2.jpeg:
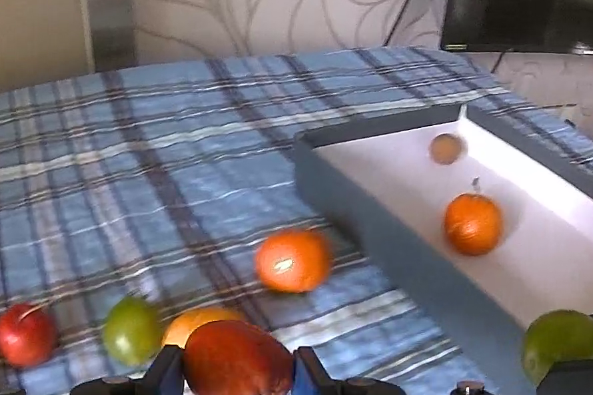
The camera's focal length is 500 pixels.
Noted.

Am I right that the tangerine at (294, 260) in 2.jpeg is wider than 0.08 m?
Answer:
No
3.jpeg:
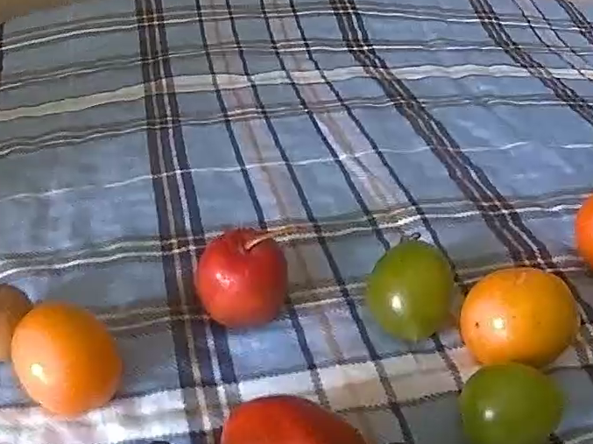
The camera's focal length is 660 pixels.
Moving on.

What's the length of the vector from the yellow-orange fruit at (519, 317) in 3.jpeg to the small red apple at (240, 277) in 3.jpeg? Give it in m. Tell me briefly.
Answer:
Close to 0.084 m.
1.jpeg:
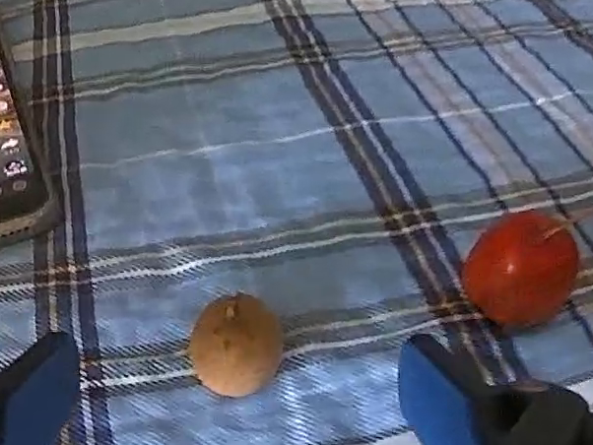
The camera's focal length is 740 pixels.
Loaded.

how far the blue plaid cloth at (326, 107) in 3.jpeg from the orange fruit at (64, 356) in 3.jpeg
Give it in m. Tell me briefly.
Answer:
Roughly 0.208 m.
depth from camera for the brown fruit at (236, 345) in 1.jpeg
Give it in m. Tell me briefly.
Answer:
Roughly 0.168 m from the viewpoint.
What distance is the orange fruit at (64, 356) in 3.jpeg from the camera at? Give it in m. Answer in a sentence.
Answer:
The depth is 0.173 m.
